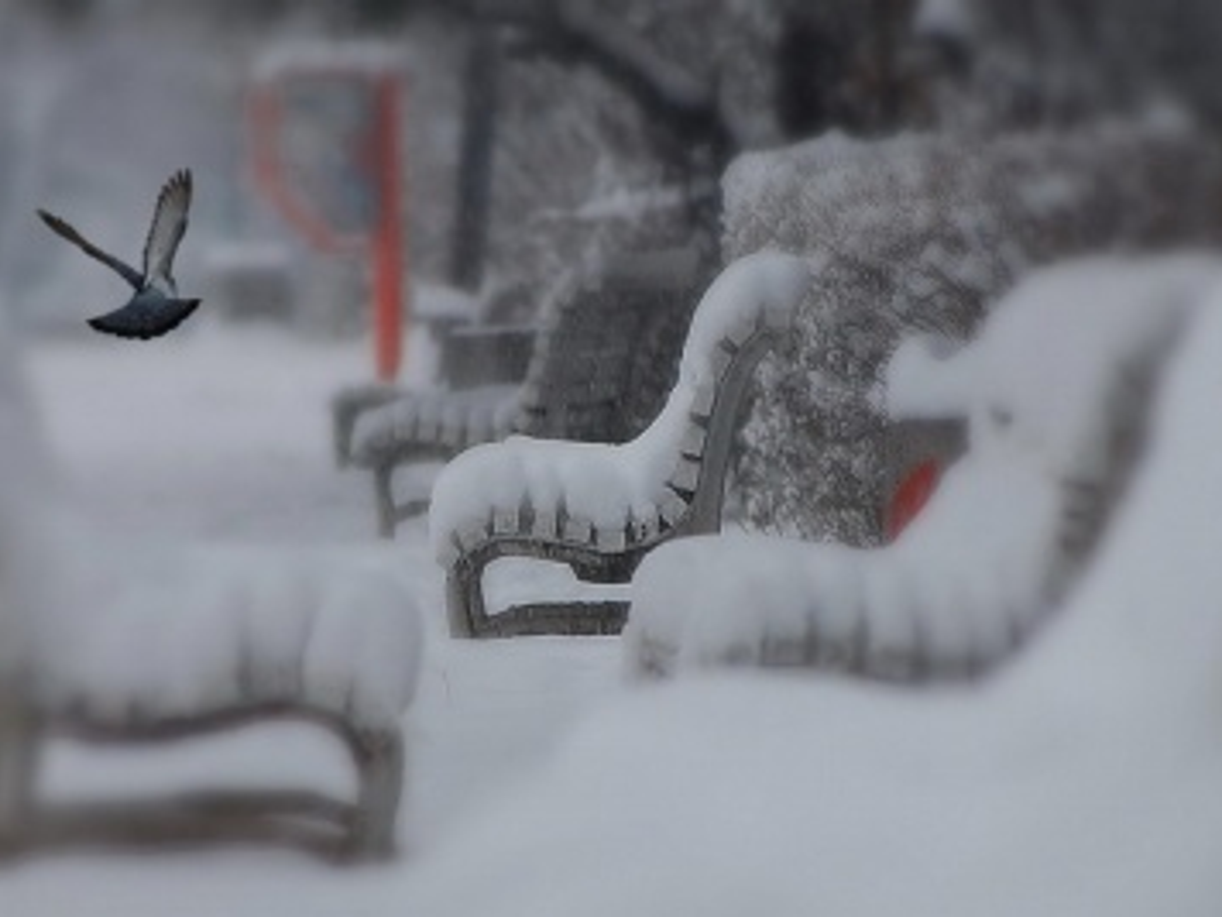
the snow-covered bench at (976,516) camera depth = 4.96 metres
